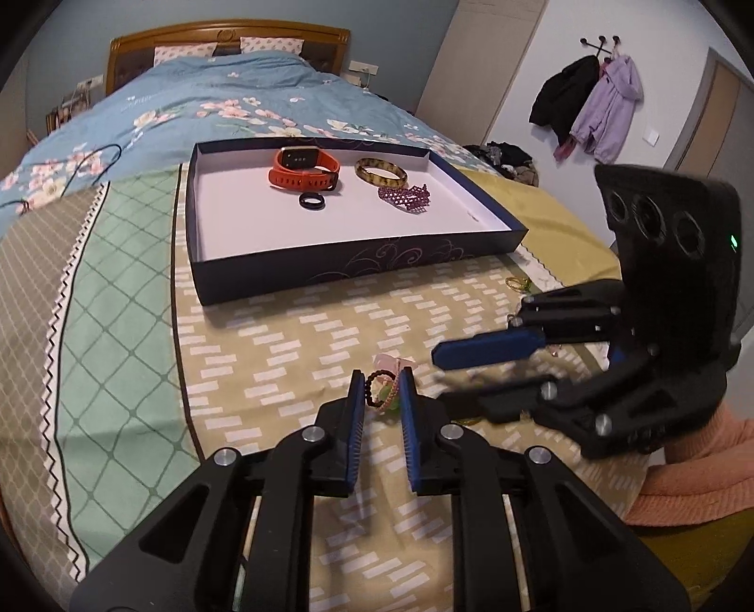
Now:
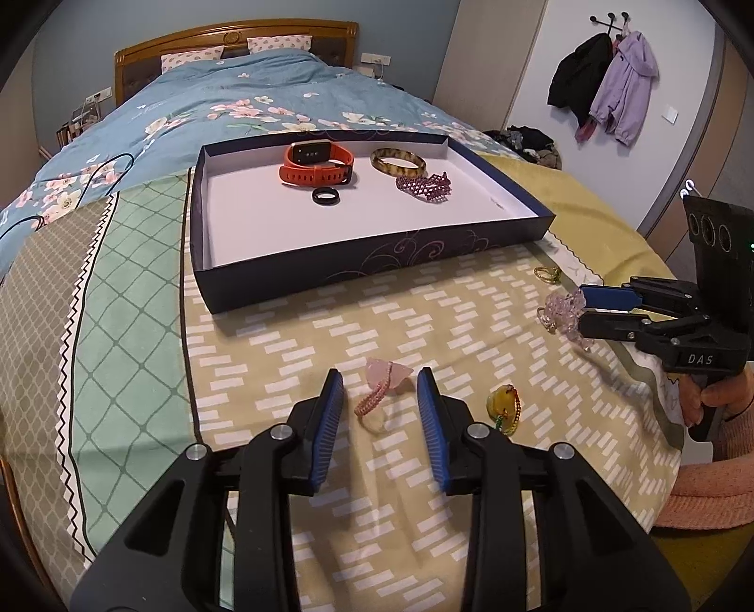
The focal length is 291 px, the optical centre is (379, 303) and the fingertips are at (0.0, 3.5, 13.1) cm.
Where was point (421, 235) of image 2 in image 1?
[401, 242]
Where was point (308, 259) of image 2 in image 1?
[295, 258]
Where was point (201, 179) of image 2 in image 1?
[194, 176]
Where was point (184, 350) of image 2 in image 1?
[175, 339]
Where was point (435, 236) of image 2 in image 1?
[414, 243]
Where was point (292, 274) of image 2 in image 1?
[280, 272]
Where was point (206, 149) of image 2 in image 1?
[199, 147]
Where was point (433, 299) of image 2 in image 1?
[410, 301]
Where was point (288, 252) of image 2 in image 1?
[277, 250]
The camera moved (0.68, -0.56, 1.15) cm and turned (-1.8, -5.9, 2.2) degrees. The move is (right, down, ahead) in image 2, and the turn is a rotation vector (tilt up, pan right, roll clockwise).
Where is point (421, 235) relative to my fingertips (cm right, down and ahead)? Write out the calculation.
In image 1: (401, 242)
Lens distortion: small
Without the rotation = (401, 242) rotated by (1.8, 5.9, -2.2) degrees = (429, 230)
Parallax in x = 429 − 421 = 8 px, too small to triangulate
Estimated depth ≈ 17.0 cm
Right of the camera = (x − centre x) × depth ÷ focal length = (421 − 379) × 17.0 ÷ 291 = 2.5 cm
Down from the camera = (y − centre y) × depth ÷ focal length = (235 − 303) × 17.0 ÷ 291 = -4.0 cm
From the fingertips = (right, down, depth) − fingertips = (2.5, -4.0, 17.0) − (0.0, 3.5, 13.1) = (2.5, -7.5, 3.9) cm
Is that point where the fingertips would close? no
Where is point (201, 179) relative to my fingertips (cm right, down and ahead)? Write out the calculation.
In image 1: (194, 176)
Lens distortion: too large to triangulate
Estimated depth ≈ 19.0 cm
Right of the camera ≈ -14.7 cm
Down from the camera ≈ -10.2 cm
From the fingertips = (right, down, depth) − fingertips = (-14.7, -10.2, 19.0) − (0.0, 3.5, 13.1) = (-14.7, -13.7, 5.9) cm
Is that point where the fingertips would close? no
